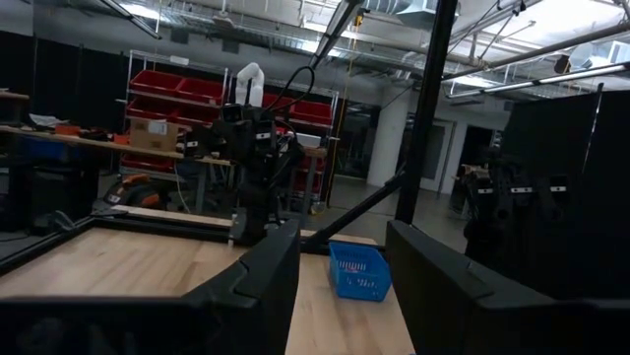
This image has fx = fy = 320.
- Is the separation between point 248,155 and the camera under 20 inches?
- no
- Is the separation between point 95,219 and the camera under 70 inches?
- yes
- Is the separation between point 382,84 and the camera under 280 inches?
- yes
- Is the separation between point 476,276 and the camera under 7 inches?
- yes
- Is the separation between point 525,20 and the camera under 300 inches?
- yes
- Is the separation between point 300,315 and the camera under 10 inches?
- no
